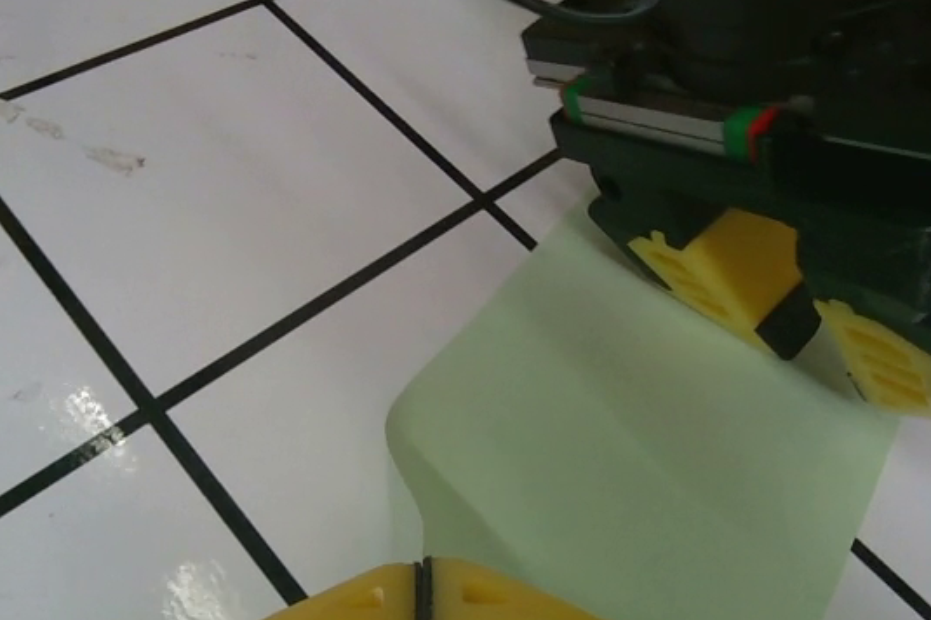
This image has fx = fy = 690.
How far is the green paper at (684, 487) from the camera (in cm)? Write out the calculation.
True span ~ 9.8 cm
Edges: (448, 349), (838, 577)
Span in pixels = sqrt((838 - 448)**2 + (577 - 349)**2) = 452 px
Depth = focal length * true span / span in pixels = 690 * 9.8 / 452 = 15.0 cm
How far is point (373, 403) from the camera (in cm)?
15.1
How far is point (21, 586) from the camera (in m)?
0.123
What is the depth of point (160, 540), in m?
0.131
